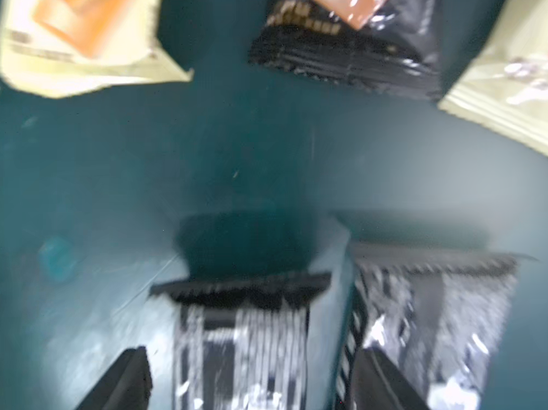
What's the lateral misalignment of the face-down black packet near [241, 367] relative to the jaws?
That's 1 mm to the right.

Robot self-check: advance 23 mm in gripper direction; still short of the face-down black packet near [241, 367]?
nope

